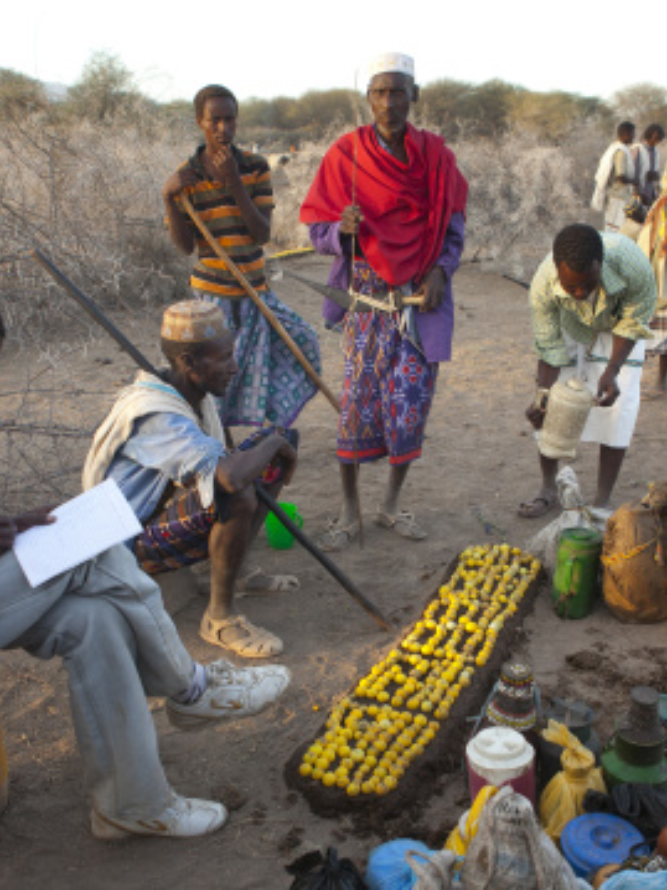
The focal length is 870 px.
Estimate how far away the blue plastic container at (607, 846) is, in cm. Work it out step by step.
Endpoints: (566, 859), (634, 825)
Real span ≈ 20.3 cm
Apparent span = √((634 − 566)² + (859 − 825)²) = 76 px
Depth = focal length × real span ÷ apparent span = 870 × 20.3 ÷ 76 = 232.4 cm
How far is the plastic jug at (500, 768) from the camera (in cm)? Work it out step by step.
Endpoints: (470, 737), (534, 805)
Real span ≈ 26.6 cm
Apparent span = √((534 − 470)² + (805 − 737)²) = 93 px
Depth = focal length × real span ÷ apparent span = 870 × 26.6 ÷ 93 = 248.8 cm
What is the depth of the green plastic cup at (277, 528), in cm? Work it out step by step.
Endpoints: (283, 500), (283, 550)
Real span ≈ 27.5 cm
Apparent span = 550 − 500 = 50 px
Depth = focal length × real span ÷ apparent span = 870 × 27.5 ÷ 50 = 478.5 cm
